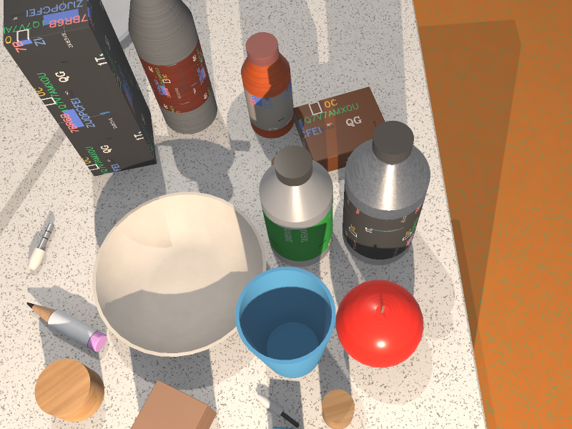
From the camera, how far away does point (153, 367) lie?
56.9cm

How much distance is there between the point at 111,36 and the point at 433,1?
163.6 cm

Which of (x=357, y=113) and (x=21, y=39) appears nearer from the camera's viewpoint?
(x=21, y=39)

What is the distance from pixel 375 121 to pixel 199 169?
191 millimetres

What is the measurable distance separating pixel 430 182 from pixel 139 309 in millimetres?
315

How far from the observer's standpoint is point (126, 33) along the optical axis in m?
0.732

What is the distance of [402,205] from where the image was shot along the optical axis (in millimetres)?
490

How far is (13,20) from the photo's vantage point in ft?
1.596

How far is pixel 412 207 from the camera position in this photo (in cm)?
50.0

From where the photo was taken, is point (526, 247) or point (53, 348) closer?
point (53, 348)

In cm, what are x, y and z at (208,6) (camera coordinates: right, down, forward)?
(-9.5, -25.4, 76.0)

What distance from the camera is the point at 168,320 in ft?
1.915

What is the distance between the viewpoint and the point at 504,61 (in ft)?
6.087

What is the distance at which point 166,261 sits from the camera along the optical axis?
0.611 metres

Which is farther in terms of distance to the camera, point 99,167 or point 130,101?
point 99,167

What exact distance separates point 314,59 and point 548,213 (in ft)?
3.741

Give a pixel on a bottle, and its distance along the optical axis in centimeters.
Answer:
[297, 207], 50.5 centimeters

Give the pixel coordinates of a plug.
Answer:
(276, 409)

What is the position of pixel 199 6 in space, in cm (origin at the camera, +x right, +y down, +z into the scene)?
(-10.6, -25.5, 76.1)
